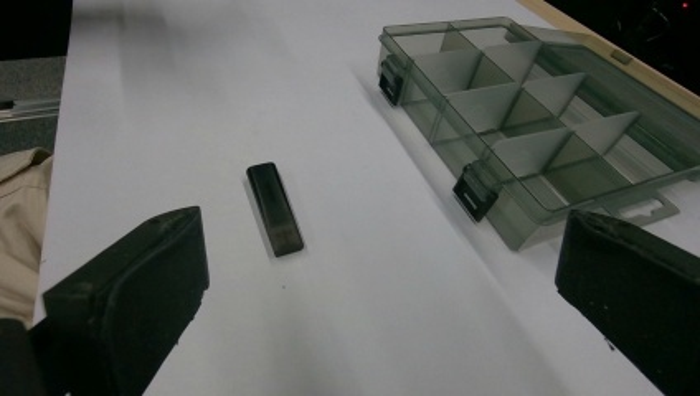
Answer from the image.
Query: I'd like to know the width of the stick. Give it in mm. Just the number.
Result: 16
